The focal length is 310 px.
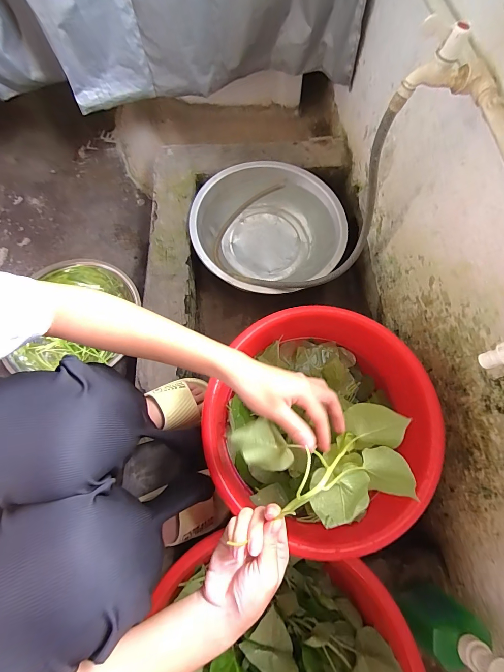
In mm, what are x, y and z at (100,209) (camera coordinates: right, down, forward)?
(-497, -415, 1006)

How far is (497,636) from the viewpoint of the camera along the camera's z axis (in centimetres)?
45.3

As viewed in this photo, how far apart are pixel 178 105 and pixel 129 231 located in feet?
1.761

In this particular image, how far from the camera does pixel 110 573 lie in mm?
219

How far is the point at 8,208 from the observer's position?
3.275ft

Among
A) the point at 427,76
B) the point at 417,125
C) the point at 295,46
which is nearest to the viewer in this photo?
the point at 427,76

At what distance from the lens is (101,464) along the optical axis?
25.7 cm

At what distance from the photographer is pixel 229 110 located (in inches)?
44.57

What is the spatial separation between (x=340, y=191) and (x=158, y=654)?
3.666ft

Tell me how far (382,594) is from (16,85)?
1444 millimetres

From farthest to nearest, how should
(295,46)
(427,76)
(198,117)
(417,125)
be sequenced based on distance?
(198,117) → (295,46) → (417,125) → (427,76)

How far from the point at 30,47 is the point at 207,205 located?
609mm

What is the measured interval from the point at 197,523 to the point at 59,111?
160.2 centimetres

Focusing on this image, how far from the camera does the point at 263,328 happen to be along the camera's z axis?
50.8 centimetres

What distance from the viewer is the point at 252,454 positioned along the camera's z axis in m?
0.321

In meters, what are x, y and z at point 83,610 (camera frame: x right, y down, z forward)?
(-0.114, 0.185, 0.207)

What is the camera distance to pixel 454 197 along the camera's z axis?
19.66 inches

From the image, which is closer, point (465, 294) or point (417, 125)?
point (465, 294)

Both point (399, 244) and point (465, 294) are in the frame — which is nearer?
point (465, 294)

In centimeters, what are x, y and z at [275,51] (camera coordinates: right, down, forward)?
(6.9, -85.3, 92.0)

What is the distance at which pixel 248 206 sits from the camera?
93.3cm

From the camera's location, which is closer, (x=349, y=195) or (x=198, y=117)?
(x=349, y=195)

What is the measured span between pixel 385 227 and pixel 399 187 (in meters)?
0.096
